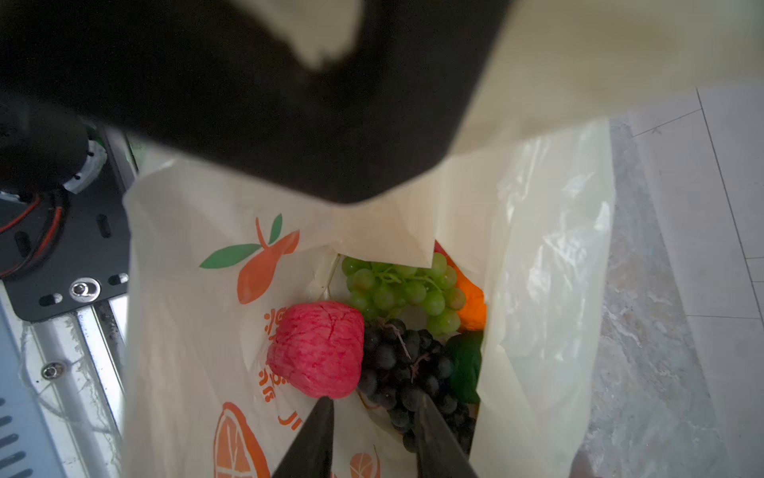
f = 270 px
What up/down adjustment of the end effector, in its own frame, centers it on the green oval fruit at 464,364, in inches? down 3.6 in
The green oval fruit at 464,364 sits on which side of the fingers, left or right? right
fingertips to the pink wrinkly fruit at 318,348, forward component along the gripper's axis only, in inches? about 2.7 in
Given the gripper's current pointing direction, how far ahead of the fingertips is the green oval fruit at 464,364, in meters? about 0.100 m
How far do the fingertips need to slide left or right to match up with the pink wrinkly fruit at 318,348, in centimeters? left 3.6 cm
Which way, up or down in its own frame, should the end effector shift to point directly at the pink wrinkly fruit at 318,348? down
